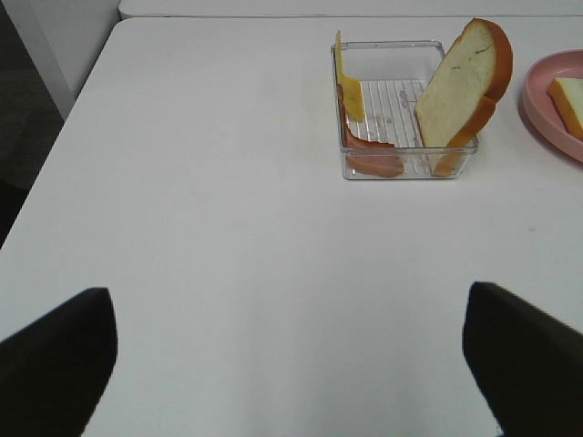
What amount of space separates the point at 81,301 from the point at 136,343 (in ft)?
0.93

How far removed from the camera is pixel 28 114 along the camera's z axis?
167.8 cm

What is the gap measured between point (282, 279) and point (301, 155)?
0.16 metres

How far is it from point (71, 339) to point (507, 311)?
0.10 metres

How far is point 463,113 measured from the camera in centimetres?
42.9

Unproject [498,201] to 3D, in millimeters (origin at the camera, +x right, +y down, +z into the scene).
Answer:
(210, 3, 454)

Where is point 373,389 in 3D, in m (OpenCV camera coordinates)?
(0.062, 0.142, 0.337)

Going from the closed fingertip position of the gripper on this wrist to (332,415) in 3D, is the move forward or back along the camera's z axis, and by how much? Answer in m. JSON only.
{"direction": "forward", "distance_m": 0.205}

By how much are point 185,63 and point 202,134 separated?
146 mm

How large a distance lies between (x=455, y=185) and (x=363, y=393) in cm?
23.8

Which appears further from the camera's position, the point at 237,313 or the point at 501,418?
the point at 237,313

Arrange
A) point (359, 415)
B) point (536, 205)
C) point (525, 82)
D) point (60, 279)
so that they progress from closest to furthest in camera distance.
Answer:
point (359, 415)
point (60, 279)
point (536, 205)
point (525, 82)

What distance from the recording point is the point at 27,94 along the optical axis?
1.75 meters

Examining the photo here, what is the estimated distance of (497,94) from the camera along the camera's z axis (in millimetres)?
399

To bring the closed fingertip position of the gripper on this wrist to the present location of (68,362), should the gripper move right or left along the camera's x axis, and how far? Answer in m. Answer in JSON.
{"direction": "left", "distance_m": 0.047}

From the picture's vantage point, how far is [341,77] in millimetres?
507

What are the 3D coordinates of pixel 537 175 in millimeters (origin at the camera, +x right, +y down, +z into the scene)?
(261, -25, 478)

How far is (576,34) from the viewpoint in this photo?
0.65m

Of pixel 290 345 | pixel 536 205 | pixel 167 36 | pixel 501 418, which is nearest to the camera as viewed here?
pixel 501 418

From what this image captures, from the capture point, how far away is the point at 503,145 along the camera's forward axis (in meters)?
0.51

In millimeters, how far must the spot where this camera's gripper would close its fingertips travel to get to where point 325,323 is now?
262

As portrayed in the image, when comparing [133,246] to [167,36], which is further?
[167,36]

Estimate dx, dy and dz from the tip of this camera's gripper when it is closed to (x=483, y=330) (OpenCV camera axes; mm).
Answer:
(48, 1, -9)

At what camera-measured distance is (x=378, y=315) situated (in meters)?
0.38

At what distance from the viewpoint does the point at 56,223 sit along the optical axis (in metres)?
0.44

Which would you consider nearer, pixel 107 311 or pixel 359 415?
pixel 107 311
